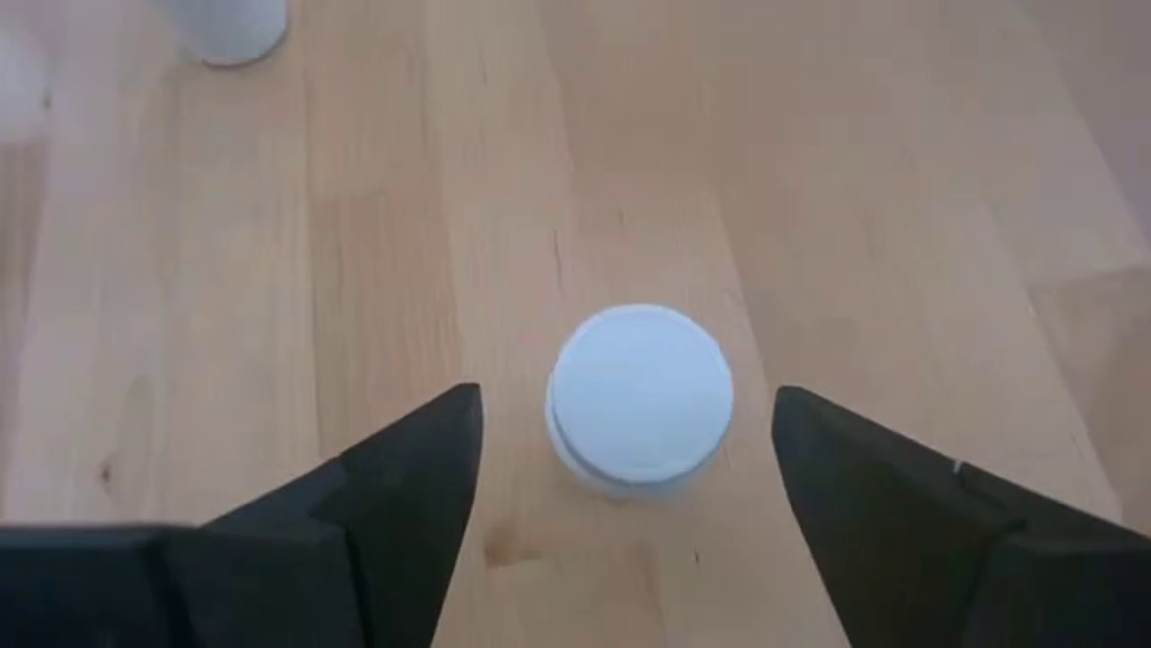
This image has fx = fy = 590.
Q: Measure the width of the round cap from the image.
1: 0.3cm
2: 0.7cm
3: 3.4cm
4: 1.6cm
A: 3: 3.4cm
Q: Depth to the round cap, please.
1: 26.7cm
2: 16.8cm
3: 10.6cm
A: 3: 10.6cm
